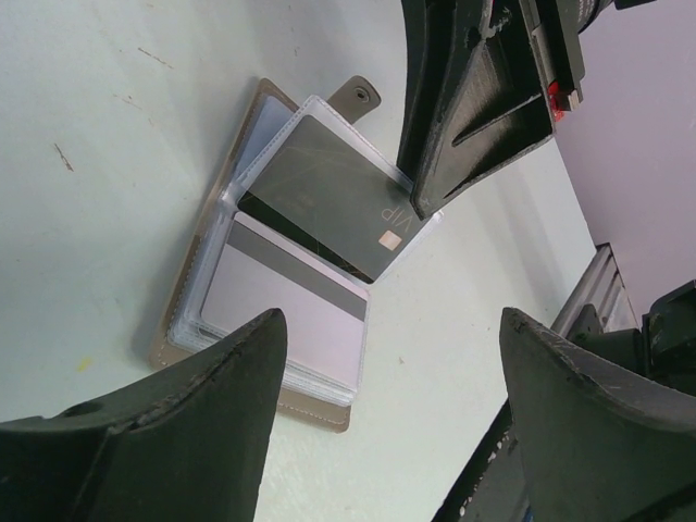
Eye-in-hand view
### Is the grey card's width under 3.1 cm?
no

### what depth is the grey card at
21.9 cm

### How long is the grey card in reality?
7.9 cm

